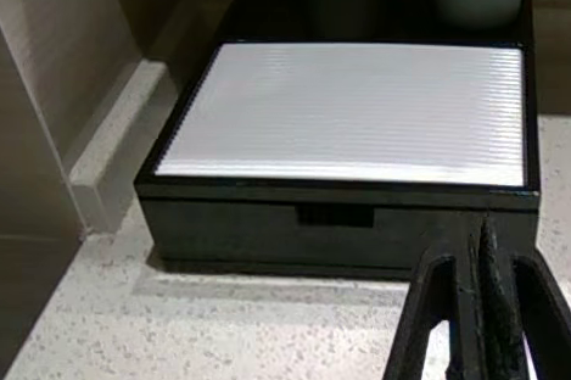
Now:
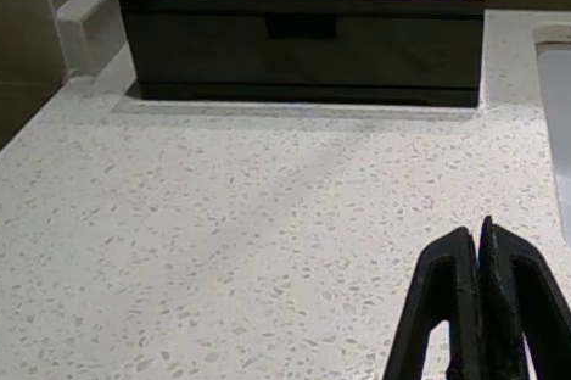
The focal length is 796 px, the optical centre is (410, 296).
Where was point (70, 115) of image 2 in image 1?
[89, 297]
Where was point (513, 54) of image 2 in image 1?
[566, 189]
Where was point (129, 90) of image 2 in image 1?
[150, 257]
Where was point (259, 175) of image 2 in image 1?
out of view
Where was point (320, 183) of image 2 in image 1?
out of view
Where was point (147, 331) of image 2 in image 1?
out of view
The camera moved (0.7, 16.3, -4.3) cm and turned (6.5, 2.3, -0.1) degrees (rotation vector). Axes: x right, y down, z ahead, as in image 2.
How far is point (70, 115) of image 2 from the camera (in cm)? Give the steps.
Same point in image 1: (89, 297)
Lens distortion: small
With the camera's turn undone = (89, 297) rotated by (-6.5, -2.3, 0.1) degrees = (49, 388)
Parallax in y = 388 - 115 = 273 px
Pixels from centre = 388 - 296 = 92 px
Depth = (focal length * move down - pixels from centre * move ahead) / parallax = (796 * 16.3 - 92 * (-4.3)) / 273 = (12974.8 - (-395.6)) / 273 = 13370.4 / 273 = 49.0 cm
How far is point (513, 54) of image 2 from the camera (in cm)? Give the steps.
Same point in image 1: (566, 189)
Lens distortion: small
With the camera's turn undone = (566, 189) rotated by (-6.5, -2.3, 0.1) degrees = (532, 281)
Parallax in y = 281 - 54 = 227 px
Pixels from centre = 281 - 296 = -15 px
Depth = (focal length * move down - pixels from centre * move ahead) / parallax = (796 * 16.3 - (-15) * (-4.3)) / 227 = (12974.8 - 64.5) / 227 = 12910.3 / 227 = 56.9 cm
